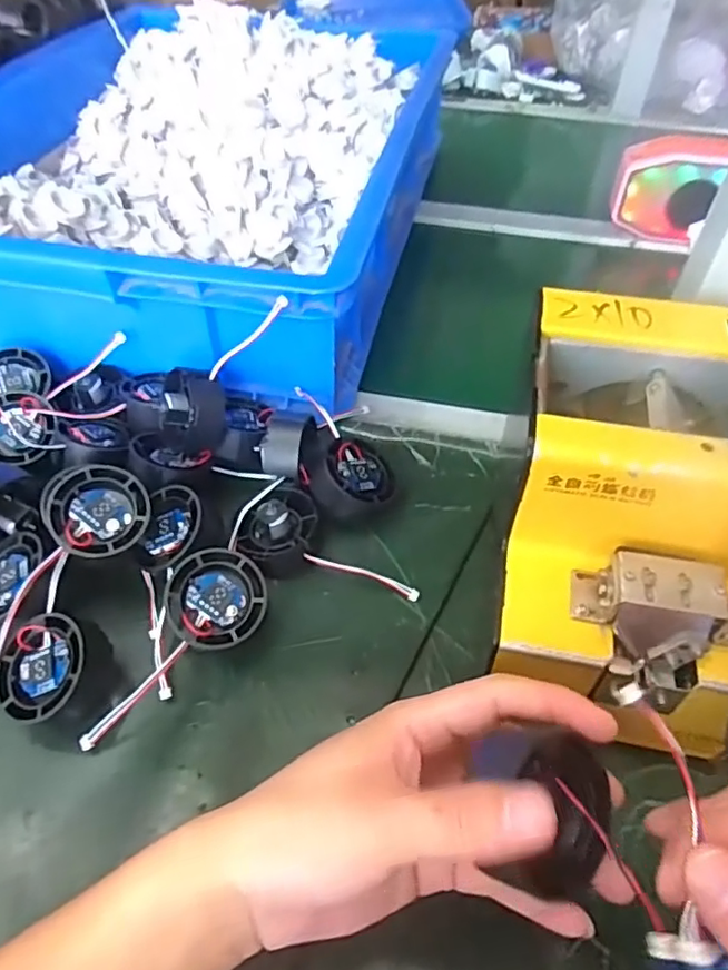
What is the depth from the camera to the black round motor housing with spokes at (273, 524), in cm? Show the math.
Edge pixels: (311, 498), (254, 562)
Real span parallel to the image plane ~ 5.3 cm
Span in the image = sqrt((311 - 254)**2 + (562 - 498)**2) = 86 px
Focal length ~ 650 px
Distance = focal length * real span / span in the image = 650 * 5.3 / 86 = 40.1 cm
